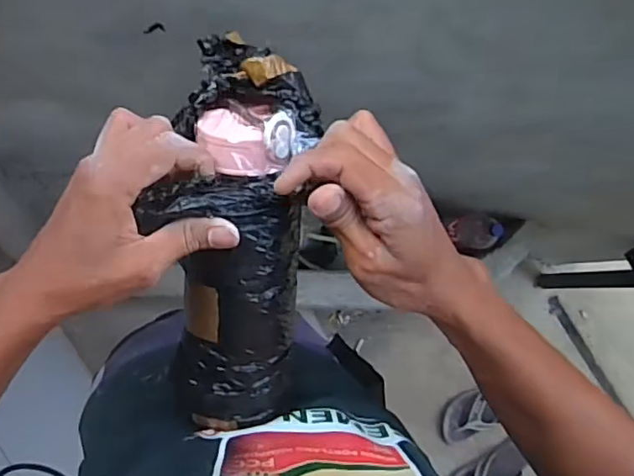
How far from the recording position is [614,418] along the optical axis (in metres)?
0.410

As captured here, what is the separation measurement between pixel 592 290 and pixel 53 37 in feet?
4.803

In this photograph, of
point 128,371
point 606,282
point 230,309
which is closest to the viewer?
point 230,309

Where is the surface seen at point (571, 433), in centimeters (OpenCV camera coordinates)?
(17.0, 13.1, 40.0)

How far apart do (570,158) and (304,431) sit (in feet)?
4.161

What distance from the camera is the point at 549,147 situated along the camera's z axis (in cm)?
149.7

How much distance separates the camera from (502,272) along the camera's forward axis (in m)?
1.450

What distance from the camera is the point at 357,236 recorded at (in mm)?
345

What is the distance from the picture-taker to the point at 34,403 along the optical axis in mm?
1271

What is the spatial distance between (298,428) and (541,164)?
4.261ft

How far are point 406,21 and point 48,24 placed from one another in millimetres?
422

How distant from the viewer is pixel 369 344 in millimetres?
1516

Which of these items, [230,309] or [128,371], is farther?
[128,371]

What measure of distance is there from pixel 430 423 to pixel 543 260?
56.0 cm

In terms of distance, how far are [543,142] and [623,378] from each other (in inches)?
27.92

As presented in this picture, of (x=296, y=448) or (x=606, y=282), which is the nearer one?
(x=296, y=448)

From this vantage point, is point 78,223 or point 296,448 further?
point 296,448

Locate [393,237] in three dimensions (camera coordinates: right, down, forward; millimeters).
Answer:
(44, 0, 341)

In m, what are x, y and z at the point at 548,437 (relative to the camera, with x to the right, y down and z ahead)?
(0.160, 0.138, 0.411)

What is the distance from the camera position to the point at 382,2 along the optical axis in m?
0.597

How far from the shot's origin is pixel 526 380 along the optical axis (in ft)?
1.283

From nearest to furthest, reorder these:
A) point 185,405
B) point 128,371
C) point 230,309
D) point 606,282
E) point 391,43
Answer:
point 230,309, point 185,405, point 128,371, point 391,43, point 606,282

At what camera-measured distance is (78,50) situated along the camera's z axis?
718mm
